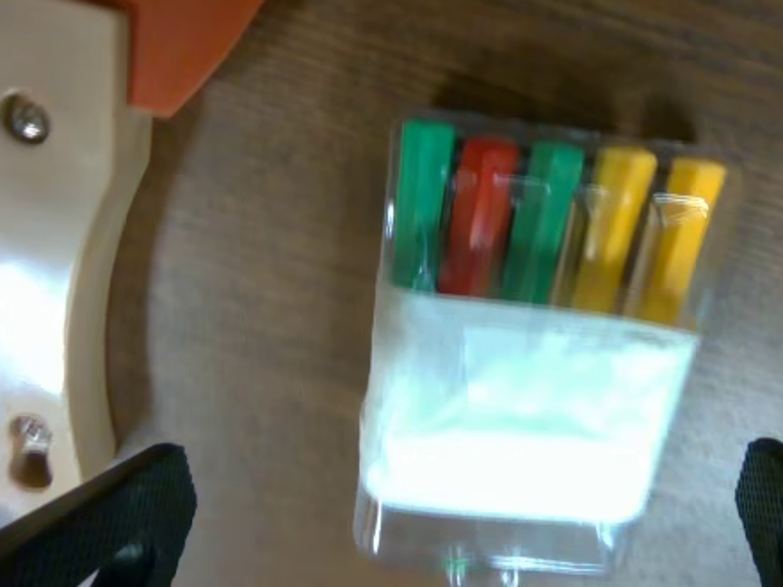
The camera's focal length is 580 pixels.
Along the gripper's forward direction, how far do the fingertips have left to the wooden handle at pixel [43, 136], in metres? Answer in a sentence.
To be level with the wooden handle at pixel [43, 136], the gripper must still advance 0.041 m.
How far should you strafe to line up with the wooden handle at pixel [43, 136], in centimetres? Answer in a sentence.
The TCP must translate sideways to align with the wooden handle at pixel [43, 136], by 8.3 cm to the left.
